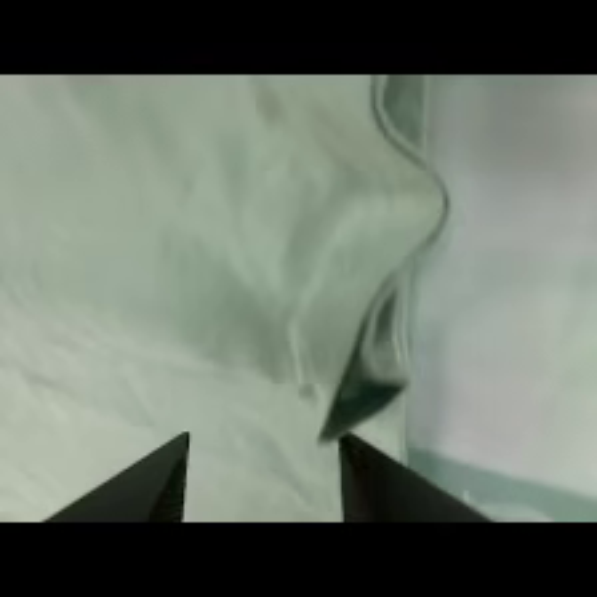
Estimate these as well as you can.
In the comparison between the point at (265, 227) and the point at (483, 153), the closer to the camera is the point at (483, 153).
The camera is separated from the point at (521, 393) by 189 millimetres.
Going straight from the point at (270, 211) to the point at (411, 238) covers 46 millimetres.
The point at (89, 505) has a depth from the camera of 138 millimetres.
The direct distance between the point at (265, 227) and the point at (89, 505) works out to 105 millimetres.
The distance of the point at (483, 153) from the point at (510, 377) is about 71 millimetres.
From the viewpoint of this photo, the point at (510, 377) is 188 millimetres away.
